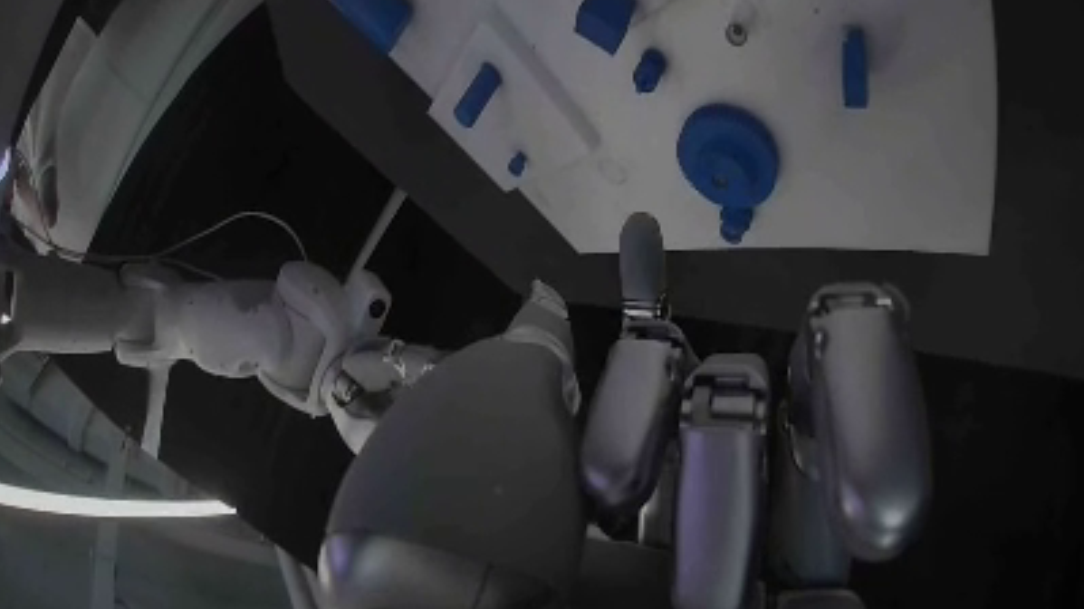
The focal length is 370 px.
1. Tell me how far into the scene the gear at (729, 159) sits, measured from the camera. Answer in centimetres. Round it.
19cm
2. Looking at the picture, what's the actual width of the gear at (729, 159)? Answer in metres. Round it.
0.06m
